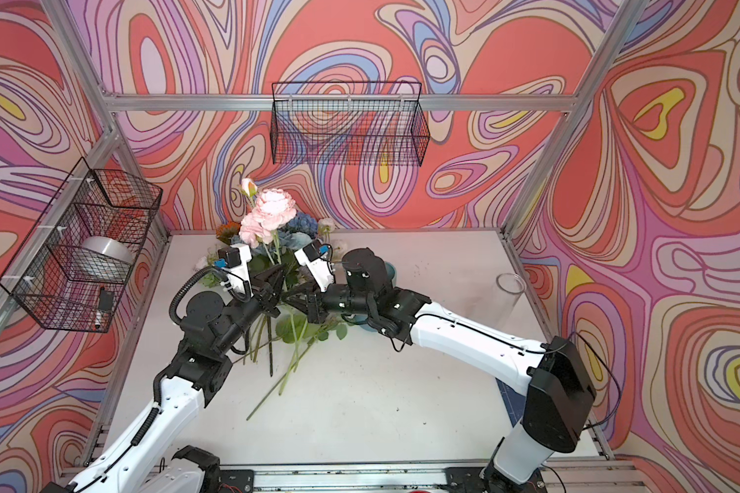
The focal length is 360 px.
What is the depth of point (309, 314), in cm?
67.7
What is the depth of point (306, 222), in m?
1.15
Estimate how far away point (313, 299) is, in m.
0.65
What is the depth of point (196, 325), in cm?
53.2
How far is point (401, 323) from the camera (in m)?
0.58
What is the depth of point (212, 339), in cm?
56.2
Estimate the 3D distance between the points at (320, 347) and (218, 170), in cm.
61.5
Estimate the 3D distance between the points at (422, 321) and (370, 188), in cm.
69.5
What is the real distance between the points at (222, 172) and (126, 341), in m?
0.57
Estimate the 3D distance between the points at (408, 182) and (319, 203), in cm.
29.6
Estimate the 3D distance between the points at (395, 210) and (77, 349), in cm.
99.1
